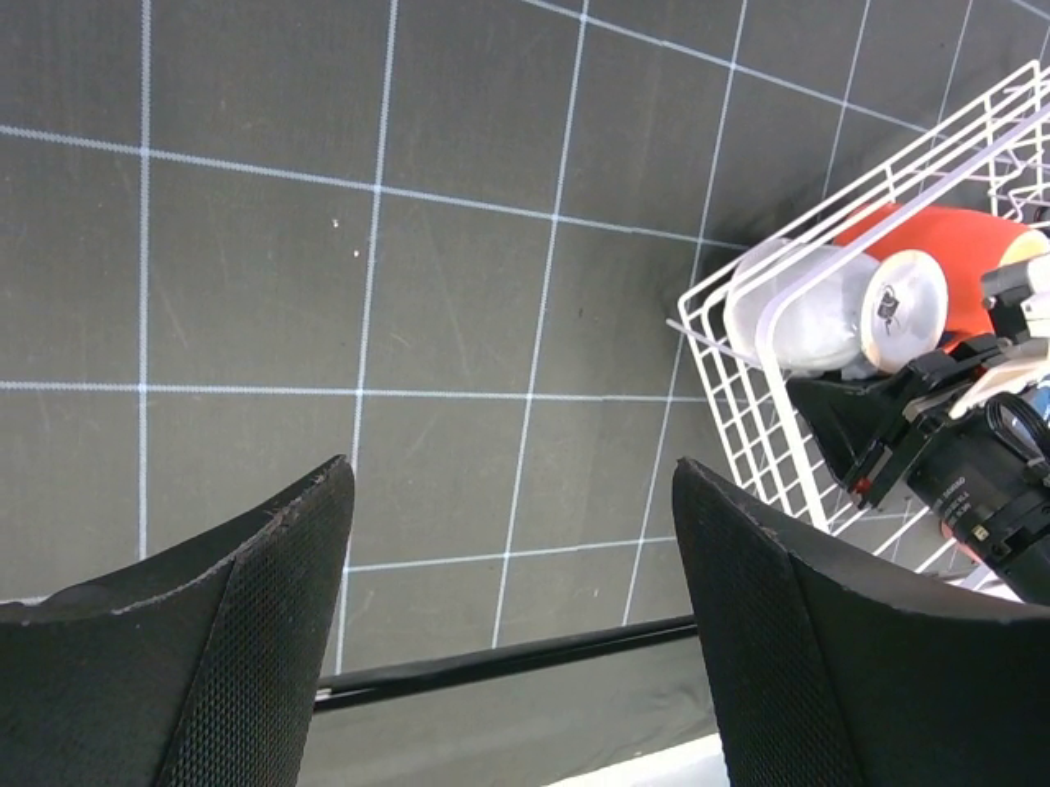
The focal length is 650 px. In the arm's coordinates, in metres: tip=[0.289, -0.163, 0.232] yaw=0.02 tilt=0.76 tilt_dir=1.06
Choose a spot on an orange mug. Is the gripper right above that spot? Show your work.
Orange mug: pixel (972, 245)
Where the gripper would land: (338, 341)
Gap right in the image ≈ 0.334 m
Gap up in the image ≈ 0.051 m
Image right, in the arm's axes = (cos(yaw), sin(yaw)) = (cos(0.02), sin(0.02)) = (1.000, 0.020)
Image up, in the arm's axes = (-sin(yaw), cos(yaw)) = (-0.020, 1.000)
Move = gap right × image right + gap up × image up = 0.334 × (1.000, 0.020) + 0.051 × (-0.020, 1.000) = (0.333, 0.058) m
New position = tip + move = (0.289, -0.163) + (0.333, 0.058) = (0.622, -0.105) m
Distance to move = √(0.333² + 0.058²) = 0.338 m
Lined up (within 0.02 m)? 0.338 ≥ 0.02, so no
